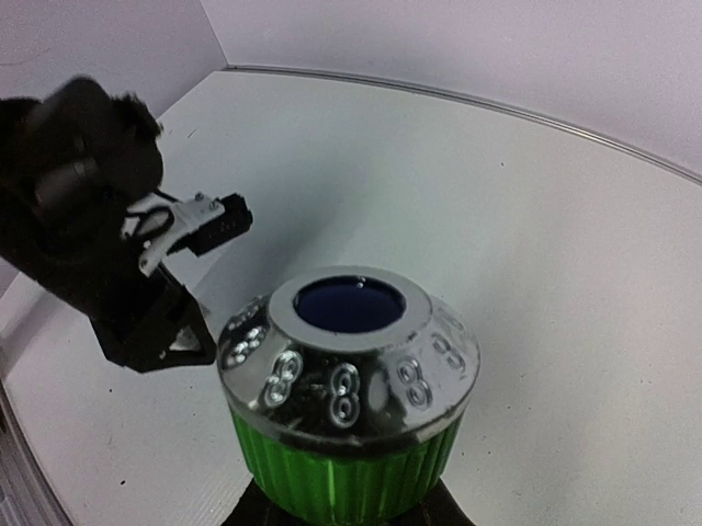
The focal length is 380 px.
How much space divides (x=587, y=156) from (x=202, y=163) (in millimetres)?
526

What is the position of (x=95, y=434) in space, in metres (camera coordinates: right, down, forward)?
(-0.267, 0.185, 0.320)

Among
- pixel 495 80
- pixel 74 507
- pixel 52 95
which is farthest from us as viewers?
pixel 495 80

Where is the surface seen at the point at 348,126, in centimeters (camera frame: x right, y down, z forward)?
(0.7, -18.8, 49.5)

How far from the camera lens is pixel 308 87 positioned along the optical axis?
0.58 m

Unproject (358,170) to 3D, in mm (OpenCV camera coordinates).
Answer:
(18, -111, 441)

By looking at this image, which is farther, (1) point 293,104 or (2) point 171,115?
(2) point 171,115

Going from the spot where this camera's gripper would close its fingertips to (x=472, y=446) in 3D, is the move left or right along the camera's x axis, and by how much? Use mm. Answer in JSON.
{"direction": "right", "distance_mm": 96}

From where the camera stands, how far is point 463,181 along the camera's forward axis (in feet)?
1.30

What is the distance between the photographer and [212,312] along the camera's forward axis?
37.3 centimetres

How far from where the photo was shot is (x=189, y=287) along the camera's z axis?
400 mm

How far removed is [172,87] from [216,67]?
0.398 feet

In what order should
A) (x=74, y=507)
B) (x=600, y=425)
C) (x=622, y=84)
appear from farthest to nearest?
1. (x=622, y=84)
2. (x=74, y=507)
3. (x=600, y=425)

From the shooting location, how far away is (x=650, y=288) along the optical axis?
278 mm

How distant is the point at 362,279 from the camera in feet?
0.23

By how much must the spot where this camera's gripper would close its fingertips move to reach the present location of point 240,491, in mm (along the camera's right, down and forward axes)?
(-87, 138, 174)

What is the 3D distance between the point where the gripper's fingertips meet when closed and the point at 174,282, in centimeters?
19.0

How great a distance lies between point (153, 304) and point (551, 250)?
1.116 ft

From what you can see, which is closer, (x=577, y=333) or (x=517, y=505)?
(x=517, y=505)

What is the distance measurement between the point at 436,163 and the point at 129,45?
610 millimetres

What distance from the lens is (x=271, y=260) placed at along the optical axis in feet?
1.29

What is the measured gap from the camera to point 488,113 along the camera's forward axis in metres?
0.45

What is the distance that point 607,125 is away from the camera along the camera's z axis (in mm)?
400

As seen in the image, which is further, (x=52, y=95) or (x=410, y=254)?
(x=410, y=254)

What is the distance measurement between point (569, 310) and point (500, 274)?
0.239ft

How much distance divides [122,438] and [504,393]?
14.30 inches

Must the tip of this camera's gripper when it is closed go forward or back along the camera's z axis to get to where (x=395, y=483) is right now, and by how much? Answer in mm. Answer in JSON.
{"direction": "back", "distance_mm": 41}
